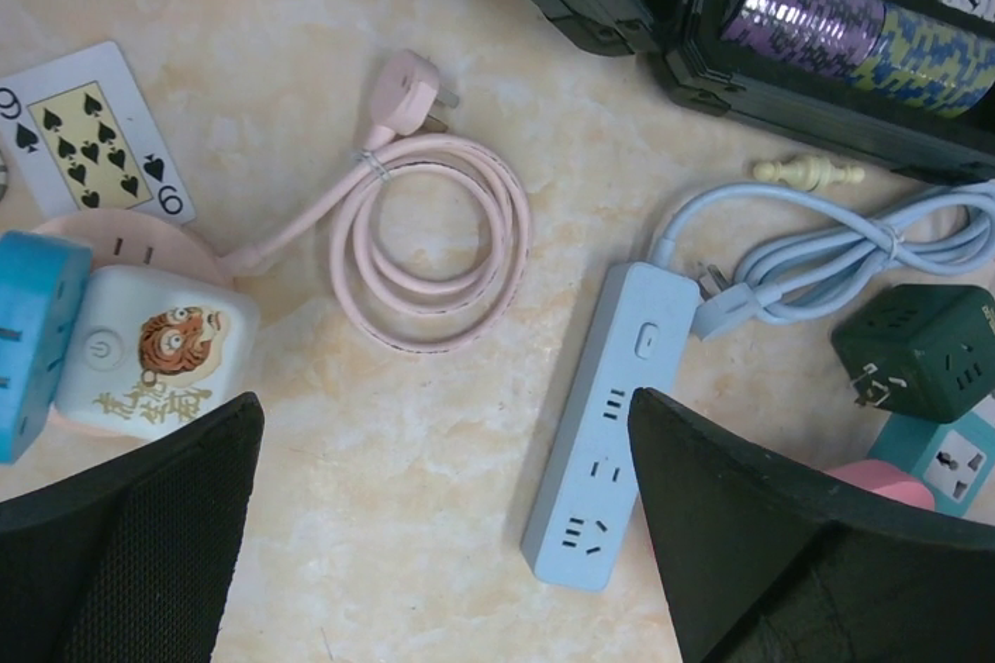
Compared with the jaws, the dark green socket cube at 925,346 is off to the right.
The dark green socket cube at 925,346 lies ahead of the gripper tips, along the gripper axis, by 0.112 m.
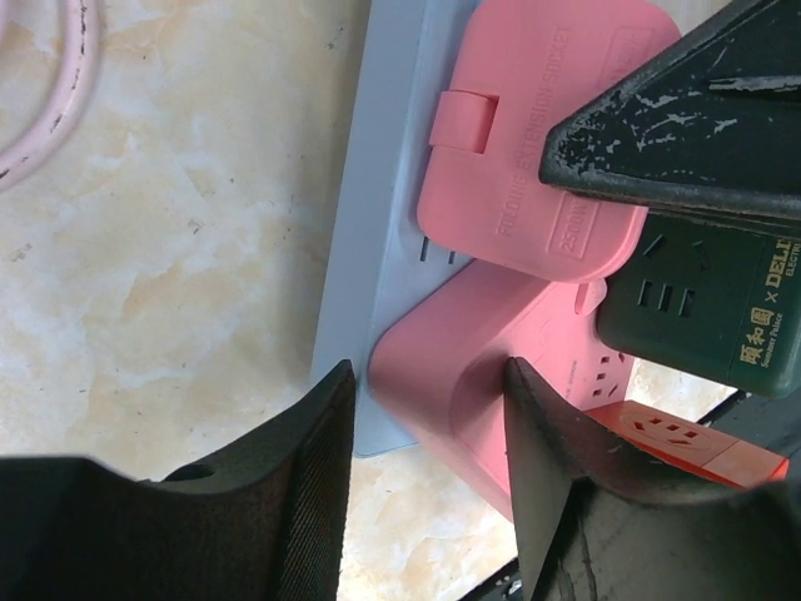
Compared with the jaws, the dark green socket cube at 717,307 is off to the right.
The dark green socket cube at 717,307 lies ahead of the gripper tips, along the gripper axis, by 0.017 m.
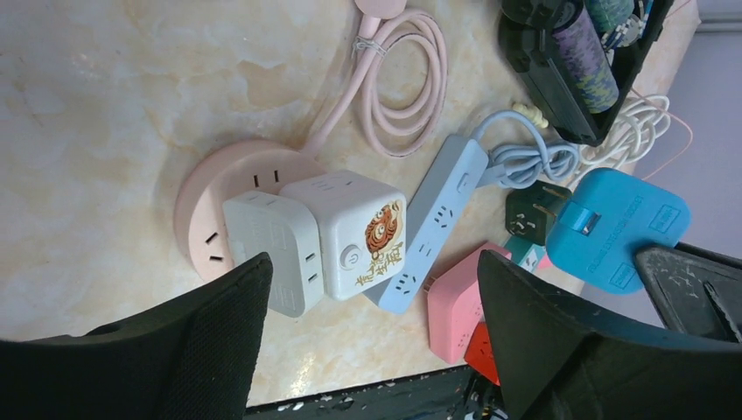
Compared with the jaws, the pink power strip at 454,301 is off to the right.
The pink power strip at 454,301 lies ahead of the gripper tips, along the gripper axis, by 0.095 m.
